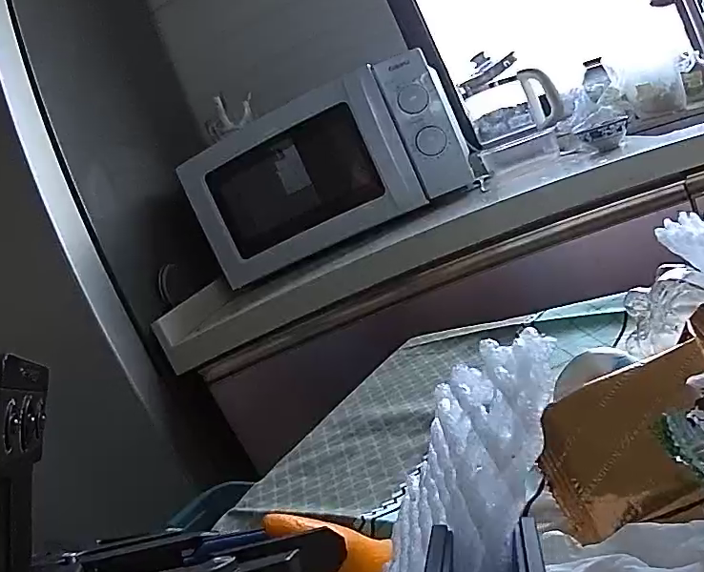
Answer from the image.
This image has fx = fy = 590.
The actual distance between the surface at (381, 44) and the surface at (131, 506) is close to 103.7cm.
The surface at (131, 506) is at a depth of 81.1cm.
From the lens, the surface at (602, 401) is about 21.6cm away.
